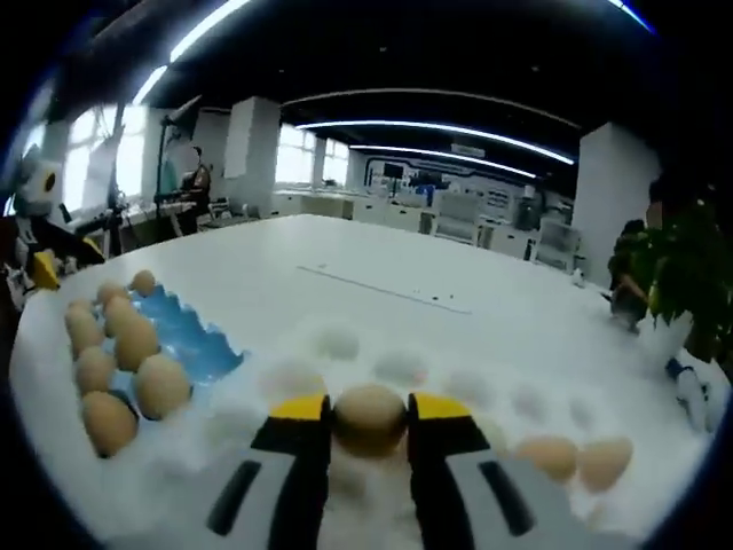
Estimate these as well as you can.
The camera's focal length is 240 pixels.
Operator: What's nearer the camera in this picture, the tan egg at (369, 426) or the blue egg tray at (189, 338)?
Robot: the tan egg
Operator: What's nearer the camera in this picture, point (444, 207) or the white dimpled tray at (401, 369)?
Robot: the white dimpled tray at (401, 369)
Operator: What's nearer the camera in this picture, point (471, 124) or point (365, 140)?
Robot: point (471, 124)
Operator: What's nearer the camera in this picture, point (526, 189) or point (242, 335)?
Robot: point (242, 335)
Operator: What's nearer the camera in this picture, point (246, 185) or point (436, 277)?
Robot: point (436, 277)
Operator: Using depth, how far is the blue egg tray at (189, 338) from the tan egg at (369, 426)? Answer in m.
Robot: approx. 0.2 meters
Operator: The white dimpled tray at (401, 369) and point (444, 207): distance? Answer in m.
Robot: approx. 2.4 meters
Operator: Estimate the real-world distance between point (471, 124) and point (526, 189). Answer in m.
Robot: approx. 2.7 meters
